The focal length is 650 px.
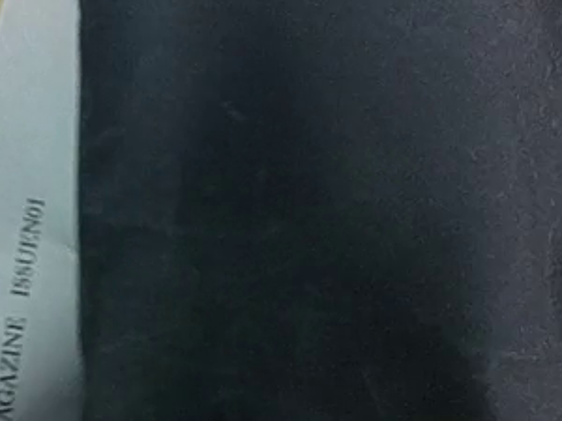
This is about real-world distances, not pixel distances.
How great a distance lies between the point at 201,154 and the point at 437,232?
0.04 metres

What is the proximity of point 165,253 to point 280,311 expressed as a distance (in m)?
0.02

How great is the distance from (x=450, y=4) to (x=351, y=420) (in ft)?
0.27

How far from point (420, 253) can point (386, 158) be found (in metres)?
0.02

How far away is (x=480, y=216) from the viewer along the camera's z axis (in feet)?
0.39

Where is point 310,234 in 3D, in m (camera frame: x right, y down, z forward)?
(0.005, 0.004, 0.112)

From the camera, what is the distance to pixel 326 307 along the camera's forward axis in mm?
110

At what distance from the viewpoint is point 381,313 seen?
0.366 feet

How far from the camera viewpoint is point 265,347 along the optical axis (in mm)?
107

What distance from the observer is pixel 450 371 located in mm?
112

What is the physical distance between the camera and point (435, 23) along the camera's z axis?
123 mm

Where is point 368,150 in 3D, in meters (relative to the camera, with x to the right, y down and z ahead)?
(0.016, -0.011, 0.115)

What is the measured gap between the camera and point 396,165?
0.381ft

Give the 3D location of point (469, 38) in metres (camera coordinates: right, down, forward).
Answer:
(0.039, -0.035, 0.125)

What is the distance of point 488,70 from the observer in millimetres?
126

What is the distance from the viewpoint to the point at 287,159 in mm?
113

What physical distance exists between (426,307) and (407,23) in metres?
0.05
